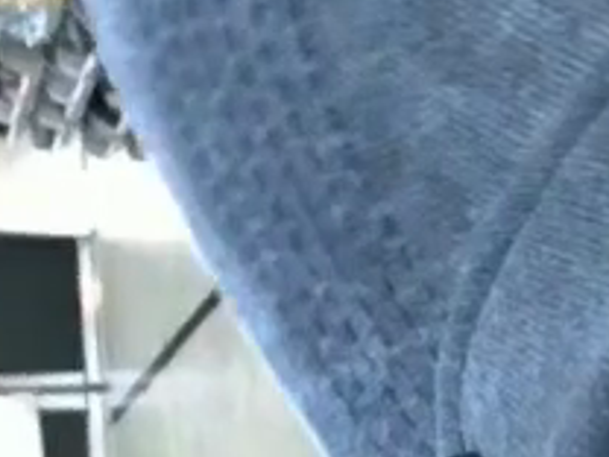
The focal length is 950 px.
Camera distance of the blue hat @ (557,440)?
Around 0.08 metres.
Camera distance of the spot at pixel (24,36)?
Around 2.88 metres.
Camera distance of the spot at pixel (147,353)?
Around 4.19 metres.
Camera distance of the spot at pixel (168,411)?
Around 3.96 metres.
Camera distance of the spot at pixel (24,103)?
Around 3.26 metres.
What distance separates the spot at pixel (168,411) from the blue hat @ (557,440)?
That's roughly 3.99 metres.
